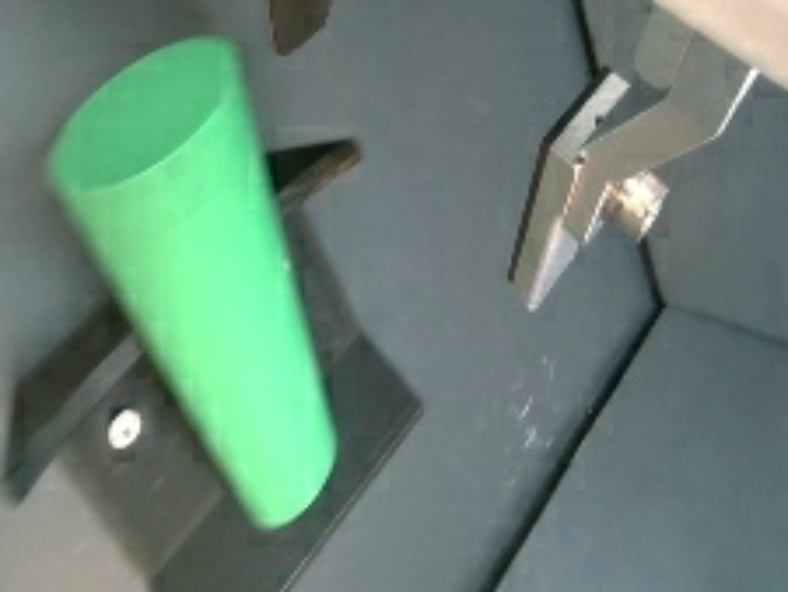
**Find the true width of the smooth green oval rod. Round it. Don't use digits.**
Four centimetres

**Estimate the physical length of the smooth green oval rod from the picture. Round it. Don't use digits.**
Fourteen centimetres

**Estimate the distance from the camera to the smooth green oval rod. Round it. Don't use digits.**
Eleven centimetres

